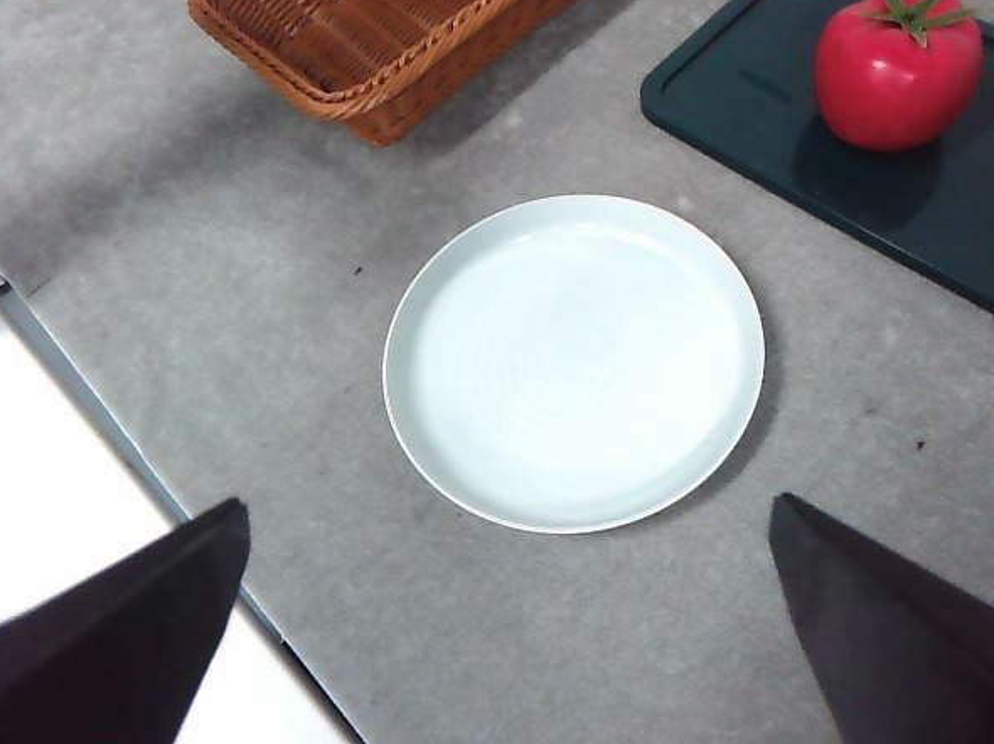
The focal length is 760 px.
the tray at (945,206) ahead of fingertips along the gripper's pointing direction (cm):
27.7
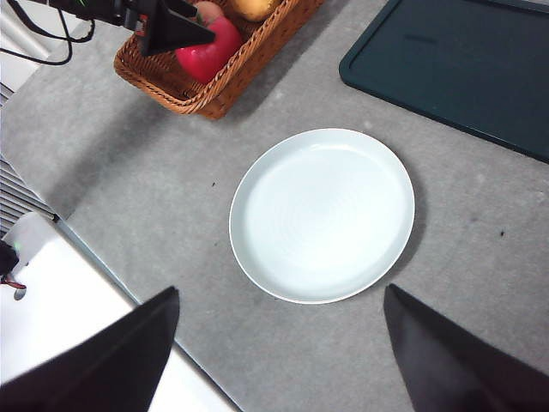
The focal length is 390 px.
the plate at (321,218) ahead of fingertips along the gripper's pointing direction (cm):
25.3
